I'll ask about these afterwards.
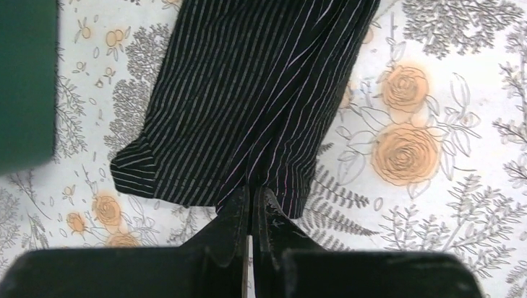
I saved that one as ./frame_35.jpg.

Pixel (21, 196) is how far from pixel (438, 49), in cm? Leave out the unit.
36.4
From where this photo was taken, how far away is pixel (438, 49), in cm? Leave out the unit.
18.4
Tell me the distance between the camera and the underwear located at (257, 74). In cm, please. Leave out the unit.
20.7
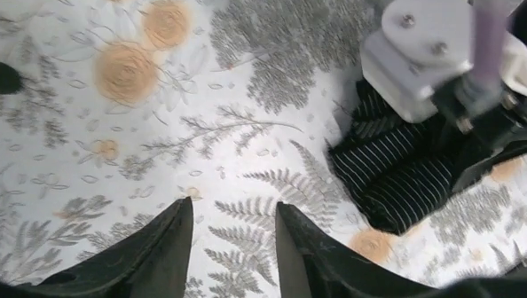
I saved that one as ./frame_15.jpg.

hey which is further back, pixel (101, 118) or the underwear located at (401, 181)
underwear located at (401, 181)
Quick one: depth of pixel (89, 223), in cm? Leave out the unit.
25.4
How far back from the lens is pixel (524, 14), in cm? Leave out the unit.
20.6
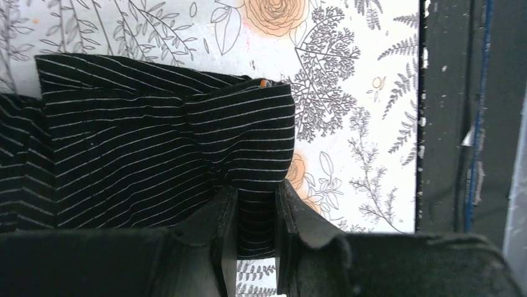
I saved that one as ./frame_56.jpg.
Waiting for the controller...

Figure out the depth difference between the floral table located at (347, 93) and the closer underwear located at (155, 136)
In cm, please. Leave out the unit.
4.9
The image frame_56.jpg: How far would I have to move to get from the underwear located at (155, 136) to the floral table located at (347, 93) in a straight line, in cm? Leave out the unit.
12.7
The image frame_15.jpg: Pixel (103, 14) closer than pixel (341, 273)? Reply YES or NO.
NO
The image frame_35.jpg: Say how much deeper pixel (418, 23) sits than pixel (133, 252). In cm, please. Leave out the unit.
15.2
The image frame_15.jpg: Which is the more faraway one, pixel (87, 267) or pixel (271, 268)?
pixel (271, 268)
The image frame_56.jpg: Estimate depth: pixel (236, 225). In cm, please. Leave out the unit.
7.9
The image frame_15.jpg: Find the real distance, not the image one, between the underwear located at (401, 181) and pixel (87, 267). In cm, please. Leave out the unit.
25.3
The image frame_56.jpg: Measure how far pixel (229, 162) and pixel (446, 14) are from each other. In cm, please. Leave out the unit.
19.7
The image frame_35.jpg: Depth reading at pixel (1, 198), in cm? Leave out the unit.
29.7
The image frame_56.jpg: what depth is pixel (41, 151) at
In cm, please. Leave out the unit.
12.3
